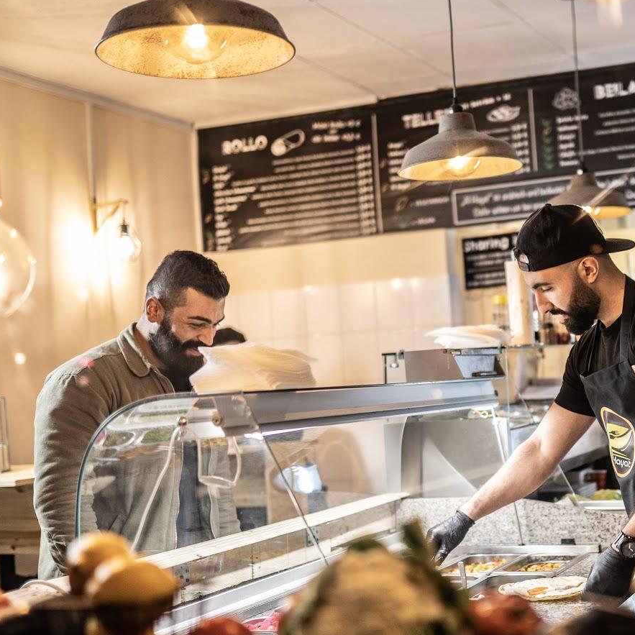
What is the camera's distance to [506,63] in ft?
19.8

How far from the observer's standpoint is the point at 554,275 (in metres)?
3.06

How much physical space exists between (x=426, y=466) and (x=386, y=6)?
244 centimetres

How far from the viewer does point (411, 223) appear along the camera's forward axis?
647 cm

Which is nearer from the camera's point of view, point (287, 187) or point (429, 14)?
point (429, 14)

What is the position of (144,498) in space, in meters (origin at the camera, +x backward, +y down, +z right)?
(-2.30, 0.41, -0.39)

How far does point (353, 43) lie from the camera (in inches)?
216

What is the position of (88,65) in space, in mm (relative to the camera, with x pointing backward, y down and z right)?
(-5574, -1365, -1241)

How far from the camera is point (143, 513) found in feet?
7.56

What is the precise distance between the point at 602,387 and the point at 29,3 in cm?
312

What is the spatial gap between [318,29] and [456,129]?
204 cm

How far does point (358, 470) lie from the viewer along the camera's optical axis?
10.4 feet

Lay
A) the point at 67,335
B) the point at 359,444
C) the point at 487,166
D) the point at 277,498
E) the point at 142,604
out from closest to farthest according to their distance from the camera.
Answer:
the point at 142,604 → the point at 277,498 → the point at 359,444 → the point at 487,166 → the point at 67,335

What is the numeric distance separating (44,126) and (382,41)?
1970mm

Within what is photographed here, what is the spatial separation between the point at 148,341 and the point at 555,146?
3.59 meters

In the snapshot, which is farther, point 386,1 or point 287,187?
point 287,187

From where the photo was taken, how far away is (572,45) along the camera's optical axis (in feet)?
18.9

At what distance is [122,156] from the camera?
645cm

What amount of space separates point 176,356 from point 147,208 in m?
3.43

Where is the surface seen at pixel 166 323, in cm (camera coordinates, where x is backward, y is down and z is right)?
(-333, 2, -49)

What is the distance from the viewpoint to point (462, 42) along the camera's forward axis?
18.2ft

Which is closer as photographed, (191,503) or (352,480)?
(191,503)

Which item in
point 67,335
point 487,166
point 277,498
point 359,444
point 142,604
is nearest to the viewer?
point 142,604
